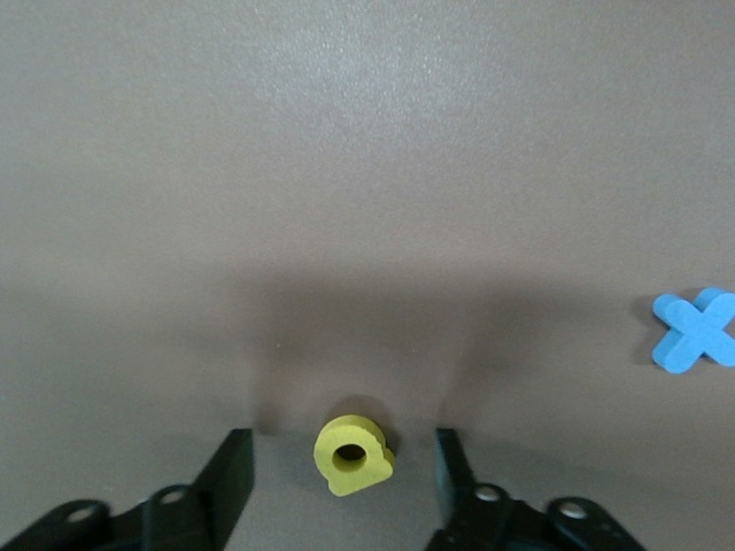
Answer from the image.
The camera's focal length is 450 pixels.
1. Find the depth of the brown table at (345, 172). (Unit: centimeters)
13.6 centimeters.
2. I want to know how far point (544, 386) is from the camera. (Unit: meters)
0.145 meters.
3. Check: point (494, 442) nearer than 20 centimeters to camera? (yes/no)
Yes.
